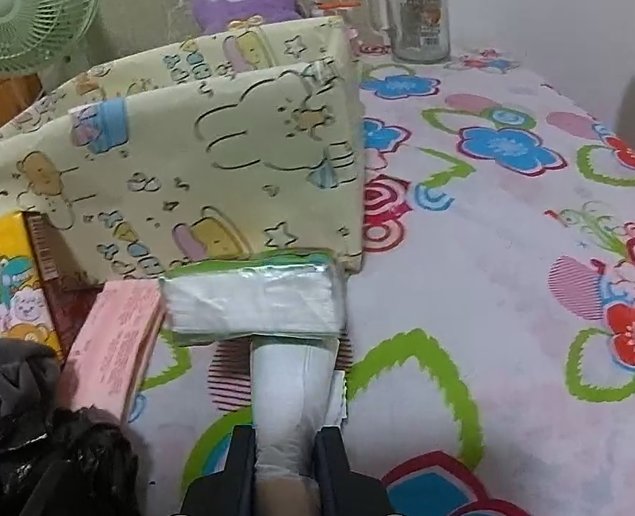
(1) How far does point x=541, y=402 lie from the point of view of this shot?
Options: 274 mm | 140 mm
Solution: 140 mm
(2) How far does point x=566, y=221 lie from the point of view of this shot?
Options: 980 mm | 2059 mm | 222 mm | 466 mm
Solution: 222 mm
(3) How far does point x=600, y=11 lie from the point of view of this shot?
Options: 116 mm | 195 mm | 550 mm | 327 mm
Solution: 550 mm
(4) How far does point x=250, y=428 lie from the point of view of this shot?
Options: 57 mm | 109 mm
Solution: 109 mm
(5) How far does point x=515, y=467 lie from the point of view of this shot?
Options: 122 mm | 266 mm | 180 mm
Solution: 122 mm
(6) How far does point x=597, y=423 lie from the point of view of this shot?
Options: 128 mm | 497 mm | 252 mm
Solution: 128 mm
